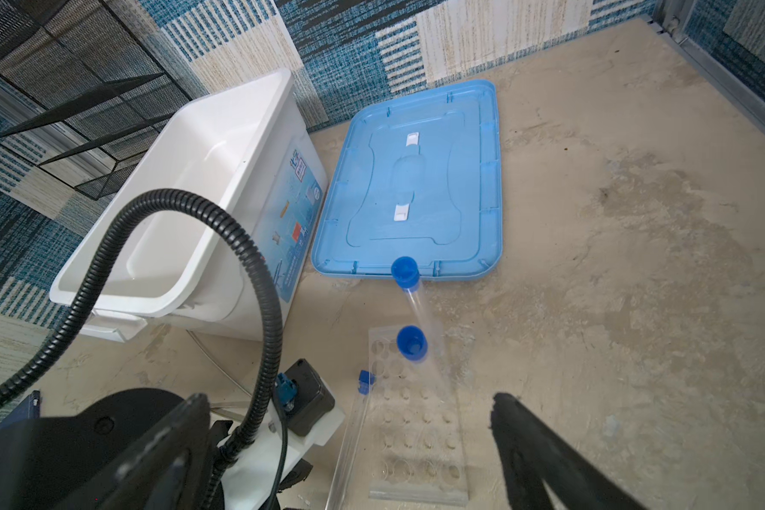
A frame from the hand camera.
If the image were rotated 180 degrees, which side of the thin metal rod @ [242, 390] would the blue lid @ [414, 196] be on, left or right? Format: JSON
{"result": "left"}
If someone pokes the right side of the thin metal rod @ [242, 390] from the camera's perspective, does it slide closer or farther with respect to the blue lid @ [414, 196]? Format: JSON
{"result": "farther"}
